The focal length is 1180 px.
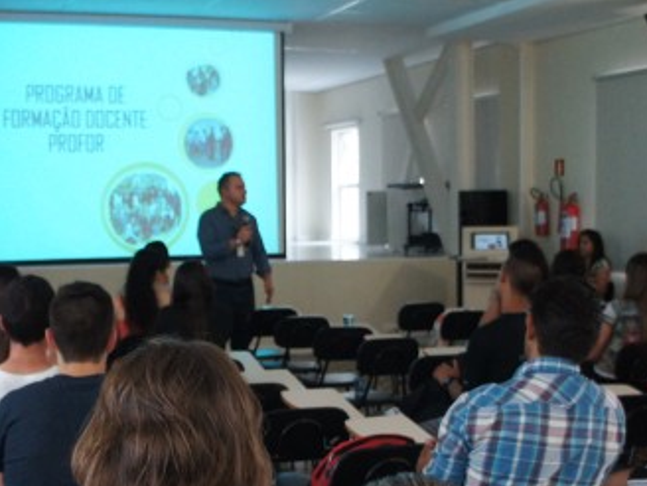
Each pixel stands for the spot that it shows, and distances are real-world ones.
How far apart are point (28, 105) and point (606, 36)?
584cm

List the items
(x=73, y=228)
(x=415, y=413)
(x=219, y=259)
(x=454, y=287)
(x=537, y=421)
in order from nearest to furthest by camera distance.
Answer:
(x=537, y=421) < (x=415, y=413) < (x=219, y=259) < (x=73, y=228) < (x=454, y=287)

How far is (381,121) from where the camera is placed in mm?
17339

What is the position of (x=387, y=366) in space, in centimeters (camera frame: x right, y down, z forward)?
(38, 74, 710)

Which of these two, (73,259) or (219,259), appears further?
(73,259)

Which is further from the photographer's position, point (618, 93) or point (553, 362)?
point (618, 93)

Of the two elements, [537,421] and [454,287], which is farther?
[454,287]

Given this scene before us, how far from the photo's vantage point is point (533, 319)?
3493 mm

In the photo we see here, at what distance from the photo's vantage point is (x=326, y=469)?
162 inches

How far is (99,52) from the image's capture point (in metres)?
10.6

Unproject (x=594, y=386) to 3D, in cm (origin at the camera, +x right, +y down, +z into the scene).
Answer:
(79, 42, 348)

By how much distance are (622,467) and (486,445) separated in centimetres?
207

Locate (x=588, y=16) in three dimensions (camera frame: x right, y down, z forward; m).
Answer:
(2.47, -2.10, 11.37)

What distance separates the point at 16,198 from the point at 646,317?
584cm

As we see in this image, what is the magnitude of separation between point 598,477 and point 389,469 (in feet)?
2.67

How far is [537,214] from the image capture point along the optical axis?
526 inches

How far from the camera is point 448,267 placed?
12.5 m

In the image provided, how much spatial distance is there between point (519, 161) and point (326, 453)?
9.45 metres

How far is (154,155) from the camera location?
1073 cm

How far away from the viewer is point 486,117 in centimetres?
1441

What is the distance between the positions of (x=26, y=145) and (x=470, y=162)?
4881 millimetres

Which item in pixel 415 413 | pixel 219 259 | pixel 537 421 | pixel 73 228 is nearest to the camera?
pixel 537 421

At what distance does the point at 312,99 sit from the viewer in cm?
2018
